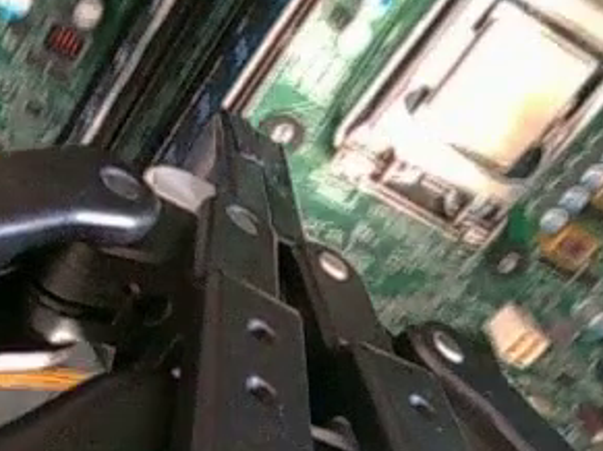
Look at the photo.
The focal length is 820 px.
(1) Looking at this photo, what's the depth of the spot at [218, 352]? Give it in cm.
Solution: I'd estimate 8.8 centimeters.
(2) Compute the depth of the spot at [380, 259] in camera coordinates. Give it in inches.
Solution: I'd say 9.2 inches.
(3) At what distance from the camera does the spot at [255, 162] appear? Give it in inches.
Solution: That's 6.1 inches.
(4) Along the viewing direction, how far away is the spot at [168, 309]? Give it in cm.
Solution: Around 10.8 centimeters.
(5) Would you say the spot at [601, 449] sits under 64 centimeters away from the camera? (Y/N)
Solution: Y
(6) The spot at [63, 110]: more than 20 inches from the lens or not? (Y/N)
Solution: N
